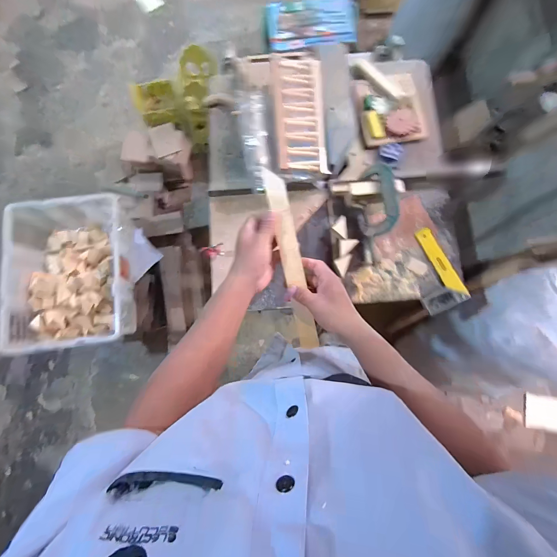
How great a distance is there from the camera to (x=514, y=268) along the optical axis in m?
0.795

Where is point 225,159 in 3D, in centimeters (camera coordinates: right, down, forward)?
(-13.5, -30.3, 72.3)

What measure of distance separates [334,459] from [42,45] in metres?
2.317

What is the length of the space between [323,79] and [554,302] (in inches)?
30.68

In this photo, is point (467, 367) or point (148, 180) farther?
point (148, 180)

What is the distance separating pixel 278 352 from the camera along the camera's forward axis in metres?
0.544

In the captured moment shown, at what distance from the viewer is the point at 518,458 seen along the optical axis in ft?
4.539

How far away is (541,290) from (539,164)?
31.5cm

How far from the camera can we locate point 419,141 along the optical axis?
74.9 cm

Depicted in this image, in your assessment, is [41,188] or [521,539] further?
[41,188]

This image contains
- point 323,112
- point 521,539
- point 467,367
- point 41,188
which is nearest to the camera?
point 521,539

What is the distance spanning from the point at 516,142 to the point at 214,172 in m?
0.823

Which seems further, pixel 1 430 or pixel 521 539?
pixel 1 430

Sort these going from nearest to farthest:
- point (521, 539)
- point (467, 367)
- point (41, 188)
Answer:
point (521, 539) < point (467, 367) < point (41, 188)

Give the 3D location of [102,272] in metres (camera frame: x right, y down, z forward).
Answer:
(-0.599, -0.020, 0.963)

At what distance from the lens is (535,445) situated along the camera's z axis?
1.305 m

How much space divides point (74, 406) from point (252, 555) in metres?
1.625

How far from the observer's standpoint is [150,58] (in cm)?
161.3

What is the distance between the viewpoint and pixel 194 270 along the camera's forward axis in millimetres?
1352

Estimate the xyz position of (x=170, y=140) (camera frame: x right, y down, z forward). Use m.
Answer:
(-0.491, -0.629, 1.284)

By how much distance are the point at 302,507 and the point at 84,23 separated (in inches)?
89.72

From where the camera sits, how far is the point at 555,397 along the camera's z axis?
127.5 cm

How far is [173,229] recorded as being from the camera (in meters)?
1.254
